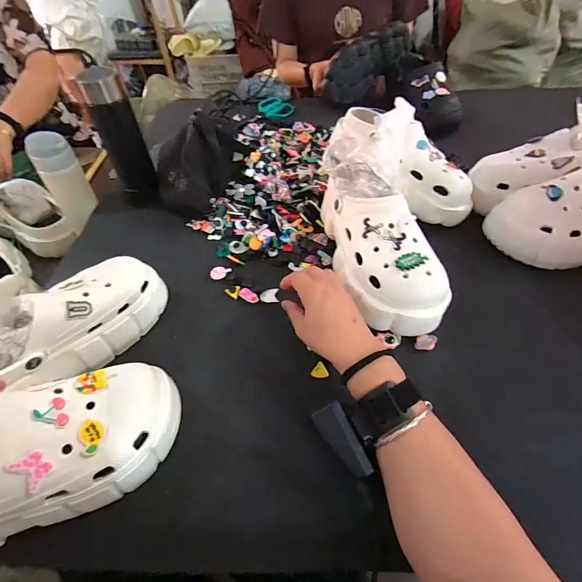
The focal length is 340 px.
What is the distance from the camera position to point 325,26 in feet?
3.047

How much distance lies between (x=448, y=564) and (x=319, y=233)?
424 millimetres

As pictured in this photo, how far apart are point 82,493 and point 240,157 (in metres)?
0.624

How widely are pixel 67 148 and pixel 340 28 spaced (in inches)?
30.32

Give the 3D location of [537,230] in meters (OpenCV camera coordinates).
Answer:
(0.329, -0.081, 0.449)

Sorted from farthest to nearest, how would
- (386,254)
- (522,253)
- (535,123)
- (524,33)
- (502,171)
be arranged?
1. (524,33)
2. (535,123)
3. (502,171)
4. (522,253)
5. (386,254)

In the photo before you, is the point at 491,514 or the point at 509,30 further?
the point at 509,30

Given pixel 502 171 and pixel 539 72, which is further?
pixel 539 72

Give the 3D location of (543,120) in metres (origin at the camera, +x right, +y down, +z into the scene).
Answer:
(0.638, -0.431, 0.850)

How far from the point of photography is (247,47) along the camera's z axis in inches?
82.15

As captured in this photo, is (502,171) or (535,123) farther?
(535,123)

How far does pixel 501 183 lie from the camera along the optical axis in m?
0.517

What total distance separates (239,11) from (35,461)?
2.512m

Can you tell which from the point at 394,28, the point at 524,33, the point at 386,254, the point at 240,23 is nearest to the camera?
the point at 386,254

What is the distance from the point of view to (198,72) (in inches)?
90.96

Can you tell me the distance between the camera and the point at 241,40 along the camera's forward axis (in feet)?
6.880

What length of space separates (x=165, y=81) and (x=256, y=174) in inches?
33.43

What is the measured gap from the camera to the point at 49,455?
273mm

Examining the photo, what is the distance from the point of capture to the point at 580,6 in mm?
1571

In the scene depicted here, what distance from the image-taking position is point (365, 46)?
2.487 ft

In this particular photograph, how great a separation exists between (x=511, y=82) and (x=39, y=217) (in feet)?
6.190

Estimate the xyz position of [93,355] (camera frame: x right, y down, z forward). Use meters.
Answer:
(-0.229, 0.075, 0.390)

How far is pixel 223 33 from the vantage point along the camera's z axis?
2.126m
